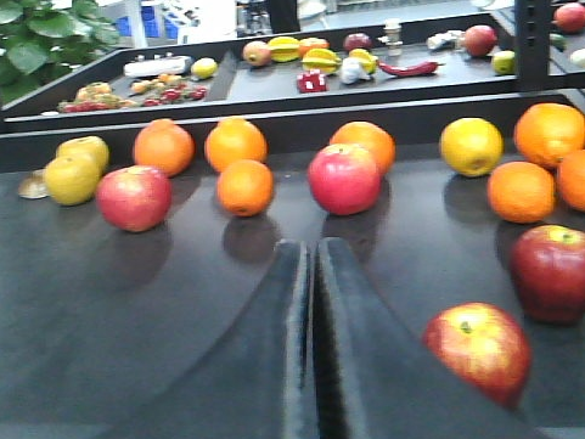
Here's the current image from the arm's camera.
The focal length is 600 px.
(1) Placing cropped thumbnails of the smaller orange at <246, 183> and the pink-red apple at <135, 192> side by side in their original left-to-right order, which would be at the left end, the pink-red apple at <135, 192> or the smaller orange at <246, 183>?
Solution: the pink-red apple
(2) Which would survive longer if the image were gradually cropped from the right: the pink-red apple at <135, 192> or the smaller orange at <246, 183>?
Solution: the pink-red apple
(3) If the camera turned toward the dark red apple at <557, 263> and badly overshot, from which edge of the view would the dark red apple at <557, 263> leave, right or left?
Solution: left
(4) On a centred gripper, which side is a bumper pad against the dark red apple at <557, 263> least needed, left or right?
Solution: left
